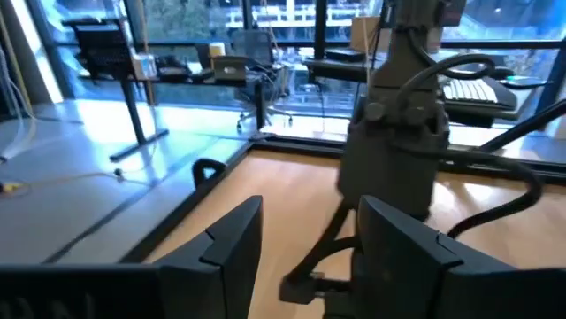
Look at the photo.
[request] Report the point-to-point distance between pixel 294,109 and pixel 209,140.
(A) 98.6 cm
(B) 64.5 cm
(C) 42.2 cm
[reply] A
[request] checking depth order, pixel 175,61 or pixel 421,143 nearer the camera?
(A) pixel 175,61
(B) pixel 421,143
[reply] B
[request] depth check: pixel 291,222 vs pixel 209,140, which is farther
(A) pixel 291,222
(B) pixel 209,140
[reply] B
